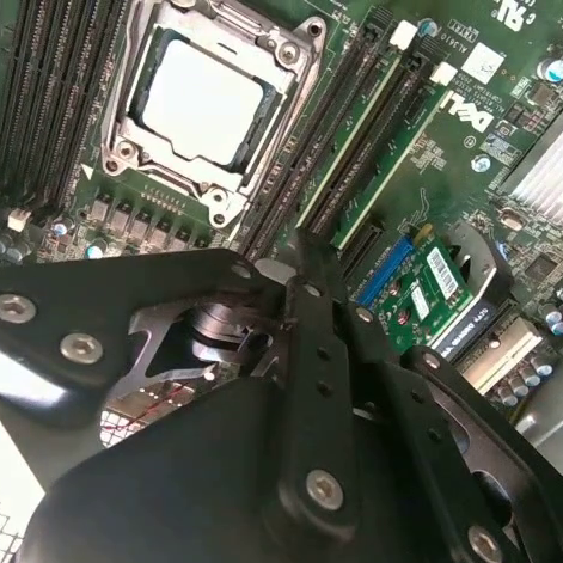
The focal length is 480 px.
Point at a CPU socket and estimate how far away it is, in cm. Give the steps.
Pixel: (213, 80)
Edge pixels: (113, 85), (291, 128)
Span in pixels = sqrt((291 - 113)^2 + (128 - 85)^2) = 183 px
Physical span: about 7.9 cm
Distance = focal length * physical span / span in pixels = 480 * 7.9 / 183 = 20.7 cm
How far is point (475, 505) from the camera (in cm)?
7.4
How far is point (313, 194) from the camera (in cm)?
21.8
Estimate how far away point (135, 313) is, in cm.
8.9
